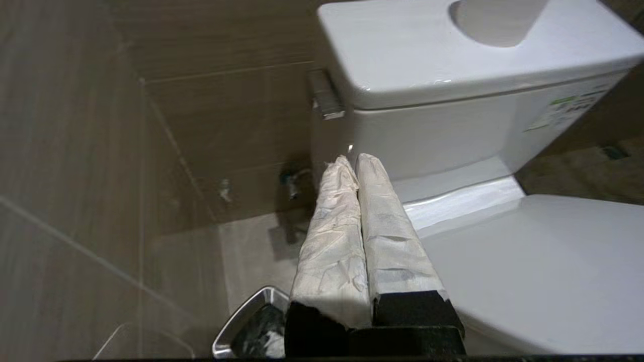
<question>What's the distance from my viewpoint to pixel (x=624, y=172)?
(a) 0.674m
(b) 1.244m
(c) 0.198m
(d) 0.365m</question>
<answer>b</answer>
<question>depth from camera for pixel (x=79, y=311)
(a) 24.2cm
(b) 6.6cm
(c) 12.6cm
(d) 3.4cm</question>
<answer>a</answer>
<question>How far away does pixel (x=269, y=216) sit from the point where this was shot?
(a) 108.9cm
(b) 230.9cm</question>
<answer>a</answer>
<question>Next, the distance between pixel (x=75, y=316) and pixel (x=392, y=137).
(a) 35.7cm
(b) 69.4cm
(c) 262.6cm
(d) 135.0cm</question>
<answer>a</answer>
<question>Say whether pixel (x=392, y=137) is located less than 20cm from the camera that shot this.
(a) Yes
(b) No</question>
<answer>b</answer>
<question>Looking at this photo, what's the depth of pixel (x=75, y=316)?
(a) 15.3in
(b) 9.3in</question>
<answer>b</answer>
